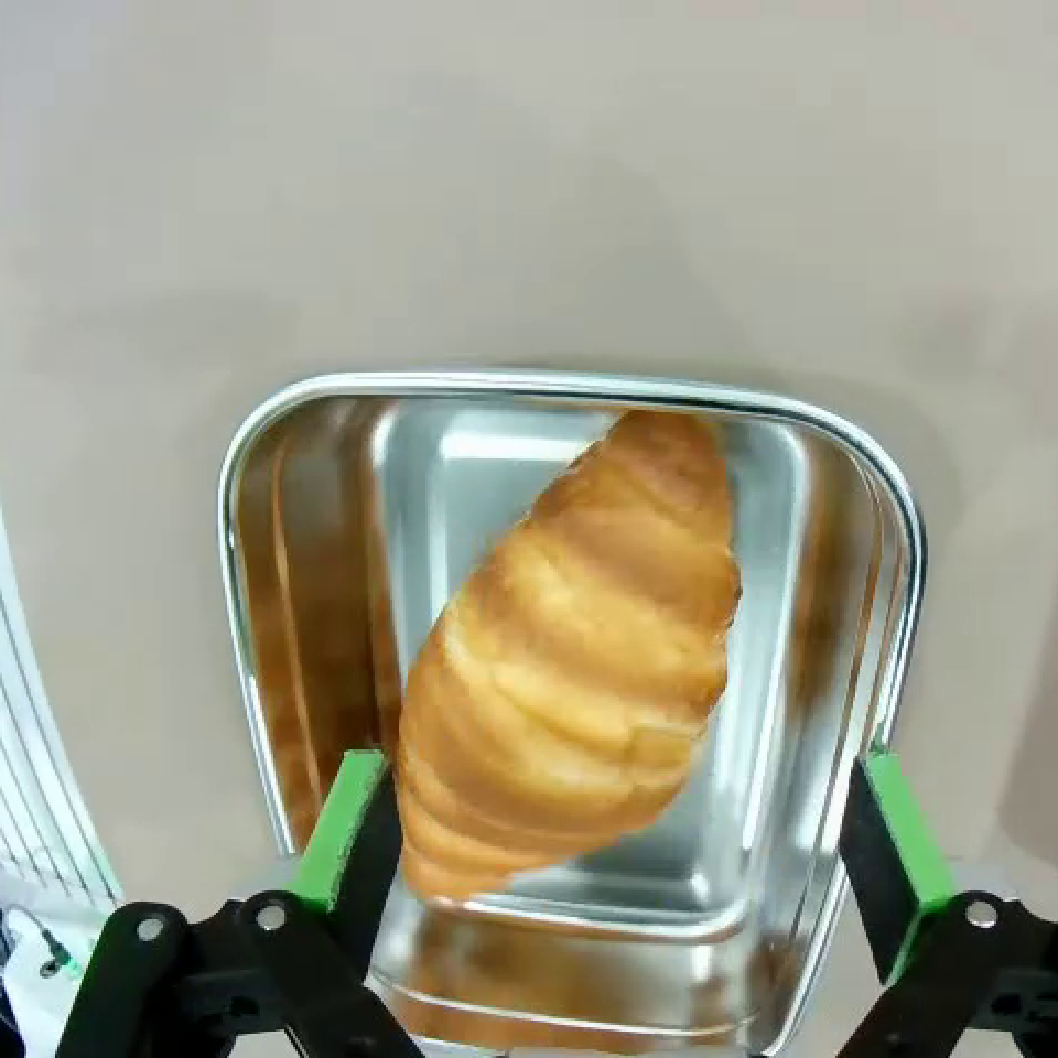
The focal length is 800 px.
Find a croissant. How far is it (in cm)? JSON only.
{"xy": [569, 660], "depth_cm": 15.6}
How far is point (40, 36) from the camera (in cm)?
15.4
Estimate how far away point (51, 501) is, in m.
0.21
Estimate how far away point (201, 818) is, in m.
0.24
